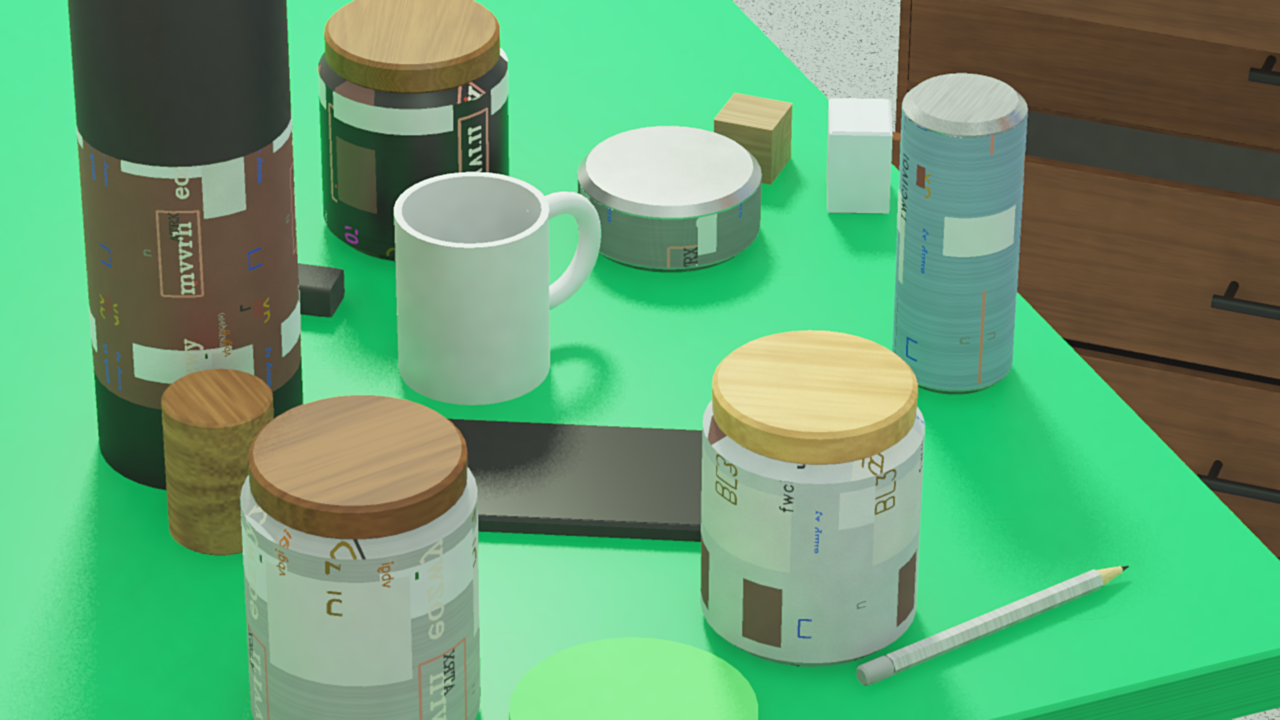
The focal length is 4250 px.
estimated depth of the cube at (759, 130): 2.0 m
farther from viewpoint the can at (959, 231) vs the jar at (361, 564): The can
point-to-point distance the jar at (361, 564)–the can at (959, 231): 0.4 m
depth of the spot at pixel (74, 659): 1.7 m
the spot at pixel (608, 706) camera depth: 1.6 m
